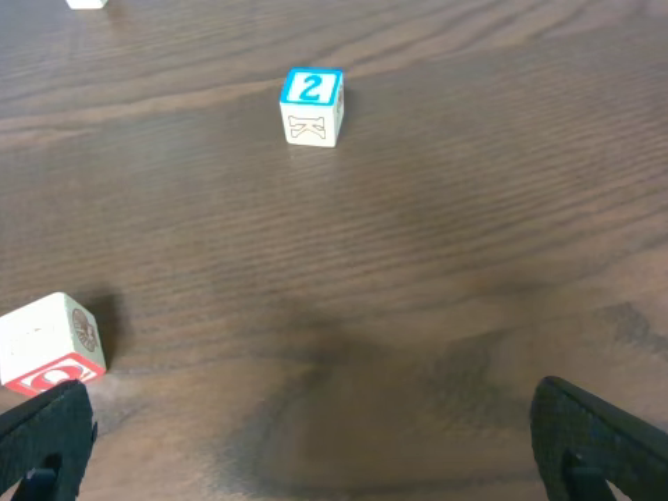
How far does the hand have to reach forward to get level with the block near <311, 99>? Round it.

around 17 centimeters

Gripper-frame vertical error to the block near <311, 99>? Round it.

4 centimeters up

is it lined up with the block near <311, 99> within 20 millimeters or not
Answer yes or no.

no

